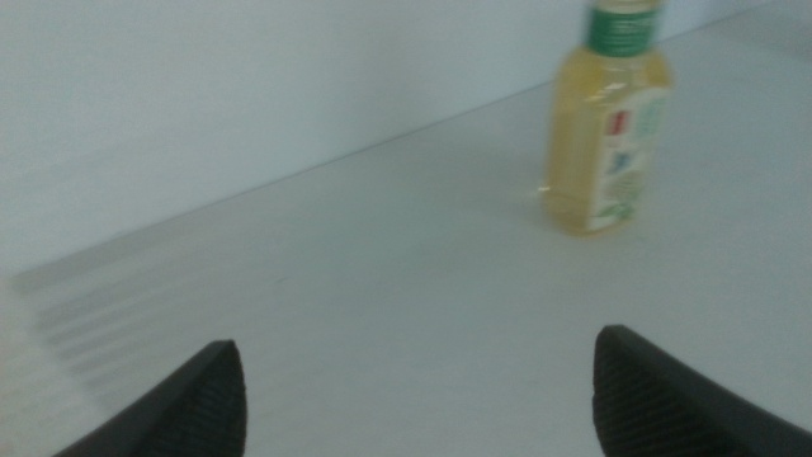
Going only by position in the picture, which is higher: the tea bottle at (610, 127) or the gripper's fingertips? the tea bottle at (610, 127)
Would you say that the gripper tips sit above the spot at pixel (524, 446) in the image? yes
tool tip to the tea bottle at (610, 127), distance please 28.5 centimetres
